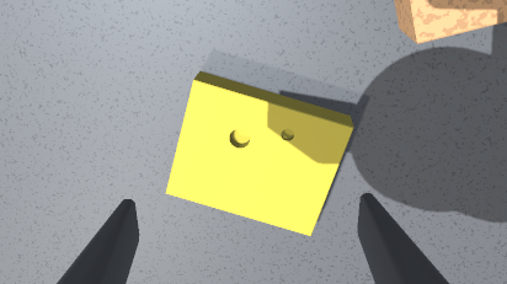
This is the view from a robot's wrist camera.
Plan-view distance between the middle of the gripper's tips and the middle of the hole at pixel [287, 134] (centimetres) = 2.1cm
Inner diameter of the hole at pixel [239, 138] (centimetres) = 1.1cm
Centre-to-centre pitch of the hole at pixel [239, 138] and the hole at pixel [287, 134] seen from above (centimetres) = 2.5cm
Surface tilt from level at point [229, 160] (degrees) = 0 deg
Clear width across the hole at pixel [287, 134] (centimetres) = 0.7cm
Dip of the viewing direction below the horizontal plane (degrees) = 66 deg
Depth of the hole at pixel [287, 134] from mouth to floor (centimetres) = 0.3cm
